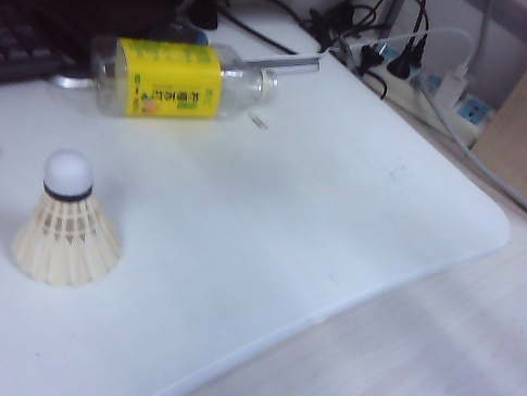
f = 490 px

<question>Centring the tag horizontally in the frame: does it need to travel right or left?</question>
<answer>Right.</answer>
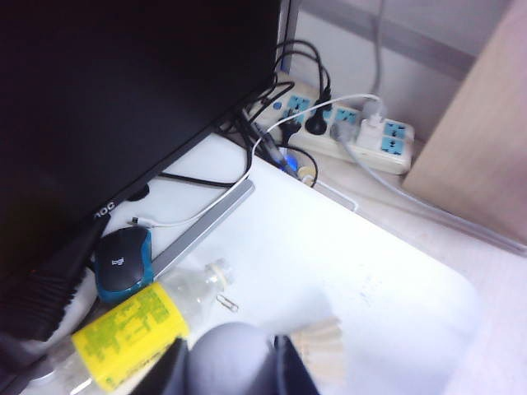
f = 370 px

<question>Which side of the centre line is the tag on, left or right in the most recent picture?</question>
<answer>Left.</answer>
